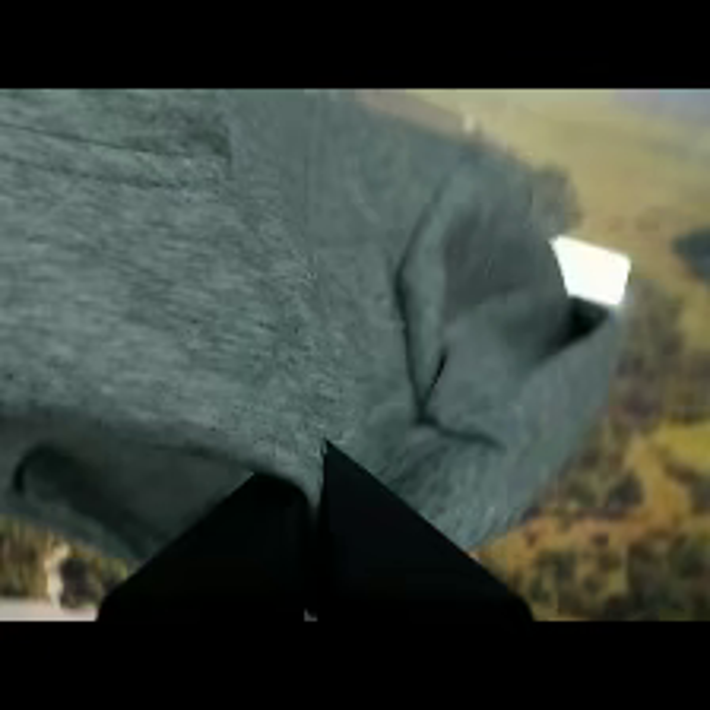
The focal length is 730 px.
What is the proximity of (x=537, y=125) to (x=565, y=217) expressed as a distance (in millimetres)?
61

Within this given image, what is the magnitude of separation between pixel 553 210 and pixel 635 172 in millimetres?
59

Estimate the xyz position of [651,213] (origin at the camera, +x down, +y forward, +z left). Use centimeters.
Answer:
(-10.7, 43.9, -20.6)

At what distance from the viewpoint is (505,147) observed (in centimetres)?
44.2

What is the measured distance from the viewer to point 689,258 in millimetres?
434

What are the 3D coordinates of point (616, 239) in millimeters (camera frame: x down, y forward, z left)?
(-92, 436, -184)

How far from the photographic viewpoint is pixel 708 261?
43.4cm

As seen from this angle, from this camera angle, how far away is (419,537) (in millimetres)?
133

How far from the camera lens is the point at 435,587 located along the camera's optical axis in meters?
0.114

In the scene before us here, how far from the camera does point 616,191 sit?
0.440 meters

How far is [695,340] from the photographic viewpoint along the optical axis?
426 mm

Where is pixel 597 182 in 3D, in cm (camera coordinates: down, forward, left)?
(-12.7, 44.1, -17.5)

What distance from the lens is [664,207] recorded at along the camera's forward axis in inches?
17.30

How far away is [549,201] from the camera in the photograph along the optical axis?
1.432 ft
